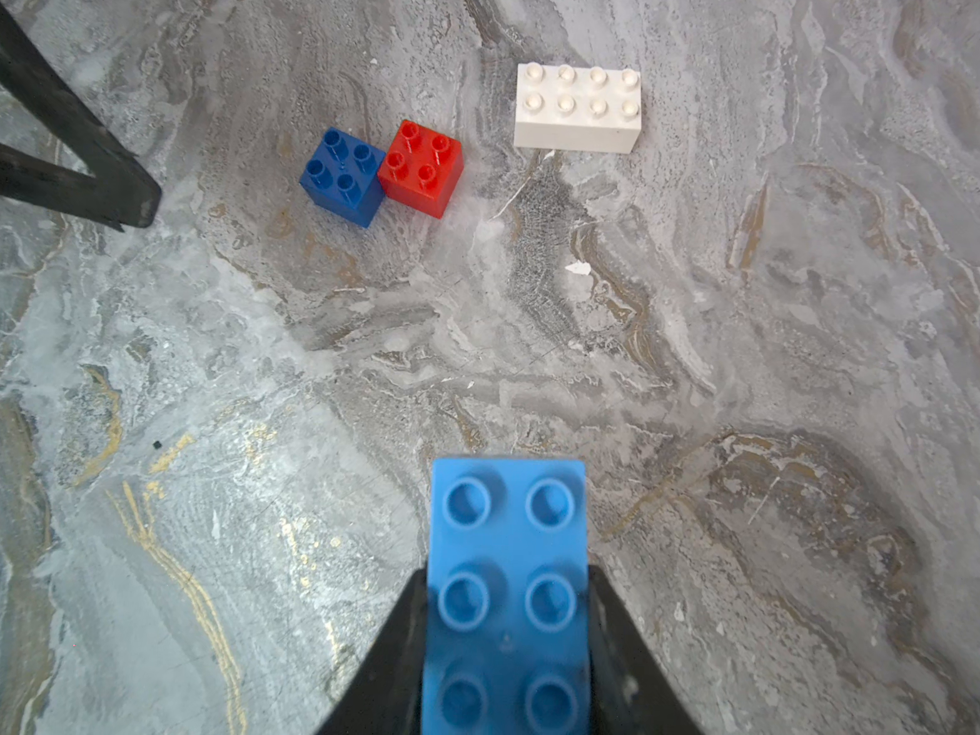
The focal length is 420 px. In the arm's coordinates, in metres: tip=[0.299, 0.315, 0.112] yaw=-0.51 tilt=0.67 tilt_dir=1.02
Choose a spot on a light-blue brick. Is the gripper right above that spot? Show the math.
Light-blue brick: pixel (508, 590)
Where the gripper would land: (512, 594)
Offset right in the picture ~ -0.002 m
Offset up in the picture ~ 0.005 m
Picture right, in the arm's axes = (cos(yaw), sin(yaw)) = (cos(-0.51), sin(-0.51)) = (0.873, -0.488)
Picture up, in the arm's axes = (-sin(yaw), cos(yaw)) = (0.488, 0.873)
Move = offset right * picture right + offset up * picture up = -0.002 * (0.873, -0.488) + 0.005 * (0.488, 0.873) = (0.001, 0.005) m
Target = tip + move = (0.299, 0.315) + (0.001, 0.005) = (0.300, 0.320) m
Length of the move = sqrt(0.001**2 + 0.005**2) = 0.005 m
Lined up (within 0.02 m)? 0.005 < 0.02, so yes
